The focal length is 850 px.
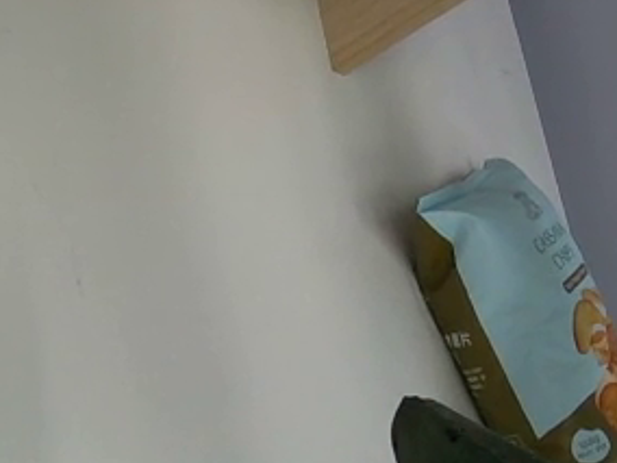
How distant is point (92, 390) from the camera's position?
1.289 ft

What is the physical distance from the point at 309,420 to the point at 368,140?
24.0 cm

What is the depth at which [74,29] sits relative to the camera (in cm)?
46.9

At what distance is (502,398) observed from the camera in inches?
23.90

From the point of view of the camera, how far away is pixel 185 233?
47.7cm

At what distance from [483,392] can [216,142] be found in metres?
0.26

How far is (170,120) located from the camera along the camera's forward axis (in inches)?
19.71

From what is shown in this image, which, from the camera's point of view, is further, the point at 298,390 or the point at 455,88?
the point at 455,88

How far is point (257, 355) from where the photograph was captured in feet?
1.59

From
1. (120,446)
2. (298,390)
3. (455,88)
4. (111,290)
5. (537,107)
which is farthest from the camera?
(537,107)

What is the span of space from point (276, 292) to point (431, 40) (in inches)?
14.12

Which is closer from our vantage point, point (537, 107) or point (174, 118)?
point (174, 118)

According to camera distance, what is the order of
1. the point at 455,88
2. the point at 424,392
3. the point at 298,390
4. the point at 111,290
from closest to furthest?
1. the point at 111,290
2. the point at 298,390
3. the point at 424,392
4. the point at 455,88

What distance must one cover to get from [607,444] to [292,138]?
11.66 inches

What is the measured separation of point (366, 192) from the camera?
0.63 metres

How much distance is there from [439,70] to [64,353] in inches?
19.29

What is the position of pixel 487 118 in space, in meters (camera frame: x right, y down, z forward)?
(0.158, -0.100, 0.814)

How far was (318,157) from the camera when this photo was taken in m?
0.60

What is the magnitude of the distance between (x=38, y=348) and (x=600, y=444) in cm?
39.7

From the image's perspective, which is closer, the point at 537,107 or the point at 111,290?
the point at 111,290

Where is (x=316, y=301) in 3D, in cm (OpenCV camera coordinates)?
(0.4, 4.4, 54.3)

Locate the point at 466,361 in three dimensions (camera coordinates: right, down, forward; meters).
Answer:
(0.109, 0.093, 0.618)

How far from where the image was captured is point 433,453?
13.4 centimetres
